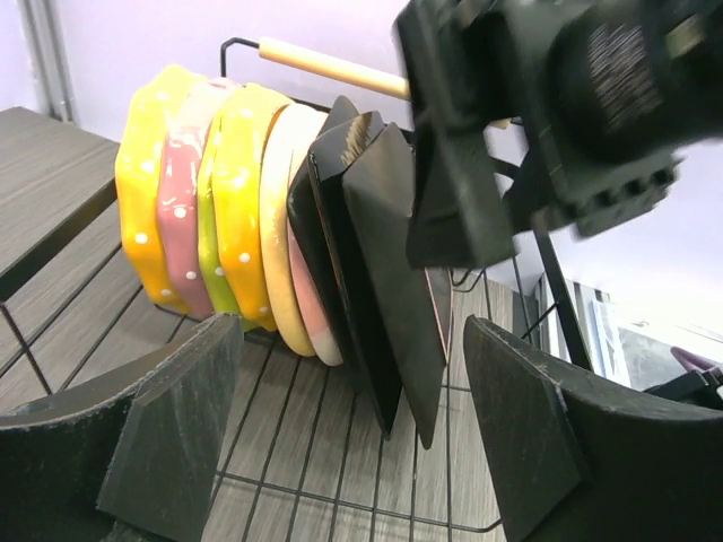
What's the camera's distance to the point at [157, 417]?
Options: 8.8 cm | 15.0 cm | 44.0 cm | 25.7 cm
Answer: 8.8 cm
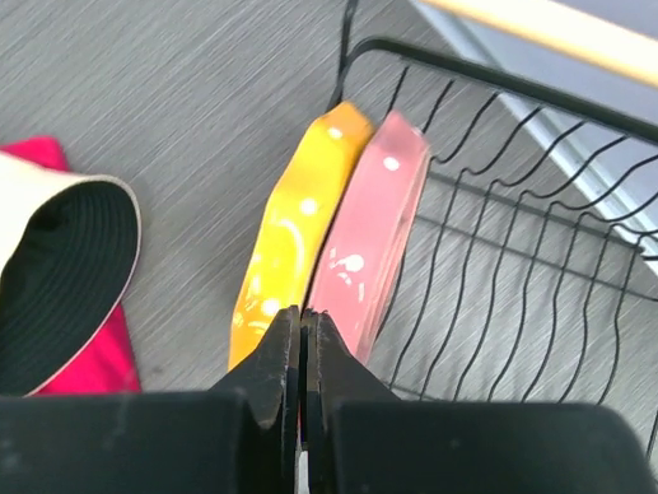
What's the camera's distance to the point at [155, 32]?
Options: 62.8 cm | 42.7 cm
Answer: 42.7 cm
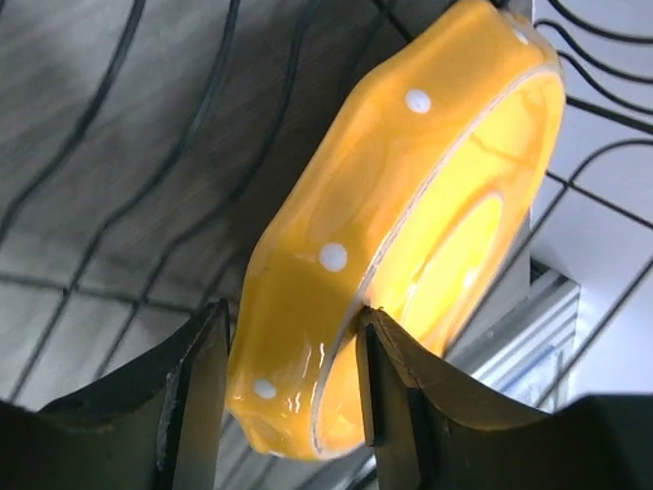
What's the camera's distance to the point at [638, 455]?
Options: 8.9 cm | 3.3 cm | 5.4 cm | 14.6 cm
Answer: 3.3 cm
